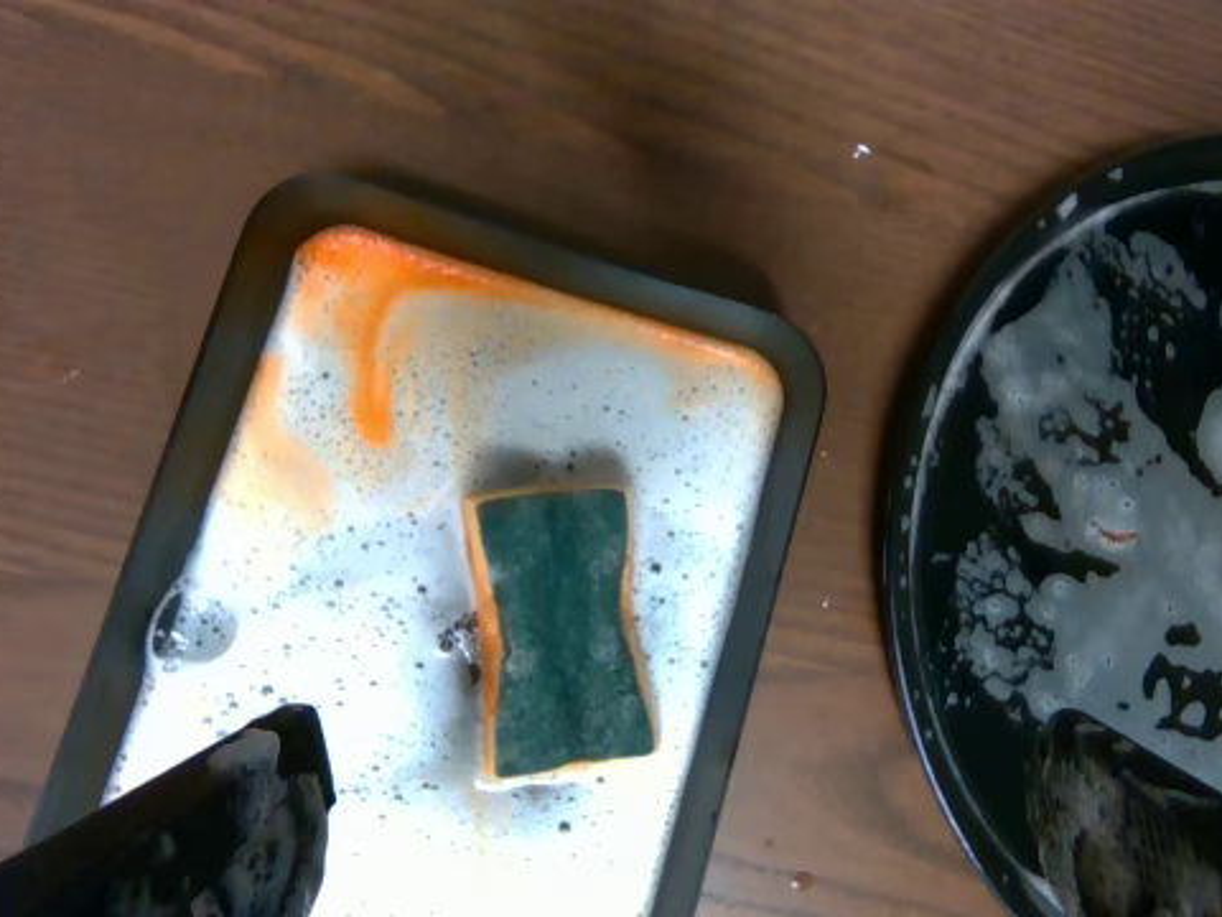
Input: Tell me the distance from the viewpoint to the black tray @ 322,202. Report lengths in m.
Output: 0.268
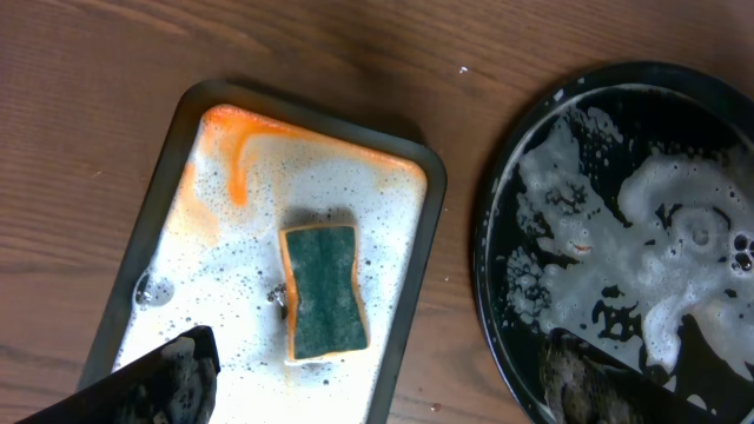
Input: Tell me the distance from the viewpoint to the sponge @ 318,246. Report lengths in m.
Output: 0.260
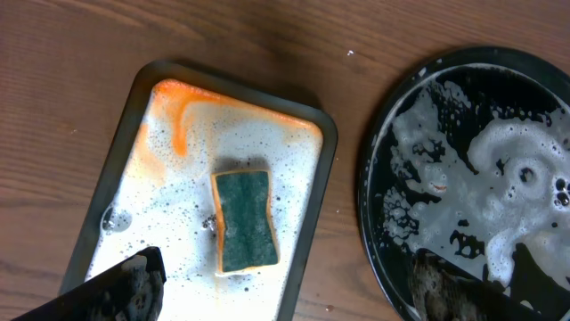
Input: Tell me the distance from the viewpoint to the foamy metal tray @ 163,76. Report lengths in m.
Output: 0.270
